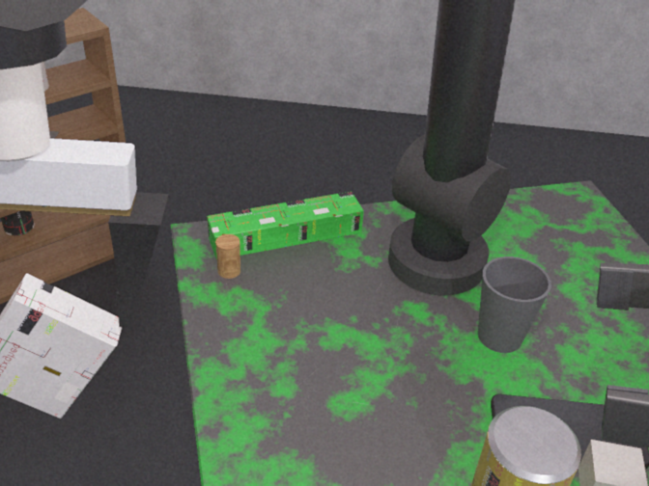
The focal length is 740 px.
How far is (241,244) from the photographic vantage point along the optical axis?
0.915 m

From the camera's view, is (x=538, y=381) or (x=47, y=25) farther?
(x=538, y=381)

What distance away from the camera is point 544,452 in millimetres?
590

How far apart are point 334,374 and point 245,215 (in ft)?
0.831

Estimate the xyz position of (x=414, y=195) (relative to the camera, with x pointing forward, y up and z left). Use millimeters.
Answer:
(836, 54, -102)

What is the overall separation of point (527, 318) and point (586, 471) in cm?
16.5

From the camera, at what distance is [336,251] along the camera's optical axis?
942mm

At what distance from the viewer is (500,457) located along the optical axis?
0.587 m

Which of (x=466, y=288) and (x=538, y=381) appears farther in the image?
(x=466, y=288)

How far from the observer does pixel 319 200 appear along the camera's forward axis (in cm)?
96.3

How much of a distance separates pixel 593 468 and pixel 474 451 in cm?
11.0

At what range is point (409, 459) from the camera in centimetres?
70.7

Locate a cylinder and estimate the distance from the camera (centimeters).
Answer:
(228, 256), 87.0 centimeters

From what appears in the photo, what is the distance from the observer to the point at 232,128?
2.869m

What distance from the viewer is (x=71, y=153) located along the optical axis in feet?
1.368

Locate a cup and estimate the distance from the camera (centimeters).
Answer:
[505, 312], 77.3 centimeters

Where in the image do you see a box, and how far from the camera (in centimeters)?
[289, 223], 92.2 centimeters

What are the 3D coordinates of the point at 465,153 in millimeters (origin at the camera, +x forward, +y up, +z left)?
(780, 94, -149)

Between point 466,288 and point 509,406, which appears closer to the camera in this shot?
point 509,406

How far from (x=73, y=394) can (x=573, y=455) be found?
386mm
